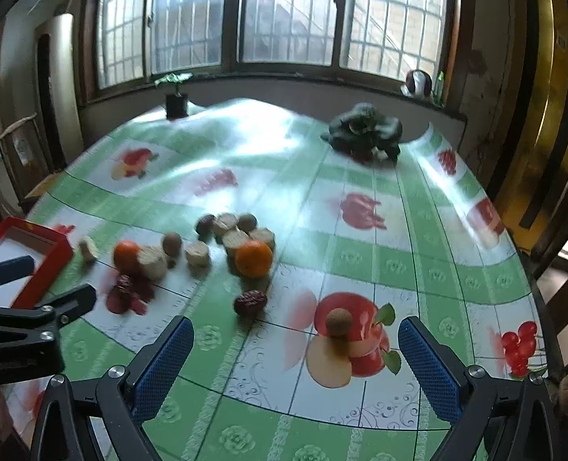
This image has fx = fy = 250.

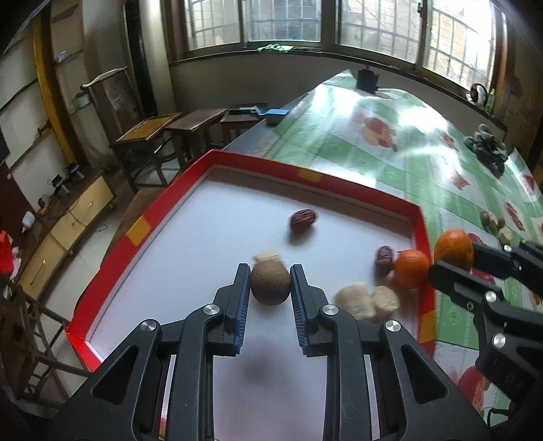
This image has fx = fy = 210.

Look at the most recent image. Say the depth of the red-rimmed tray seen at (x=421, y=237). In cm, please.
17.3 cm
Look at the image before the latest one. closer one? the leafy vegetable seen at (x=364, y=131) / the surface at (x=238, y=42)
the leafy vegetable seen at (x=364, y=131)
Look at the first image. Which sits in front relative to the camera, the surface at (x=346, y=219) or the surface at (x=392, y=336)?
the surface at (x=392, y=336)
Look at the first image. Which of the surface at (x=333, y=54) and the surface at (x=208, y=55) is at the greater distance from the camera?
the surface at (x=208, y=55)
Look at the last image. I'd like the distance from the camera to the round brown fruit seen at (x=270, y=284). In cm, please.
10.7 cm
